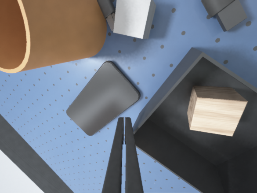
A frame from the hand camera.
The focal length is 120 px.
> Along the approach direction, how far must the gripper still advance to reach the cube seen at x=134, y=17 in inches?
2.1 inches
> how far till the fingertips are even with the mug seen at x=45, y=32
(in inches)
0.4 inches
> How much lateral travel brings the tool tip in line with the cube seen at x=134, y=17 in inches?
Right 0.4 inches
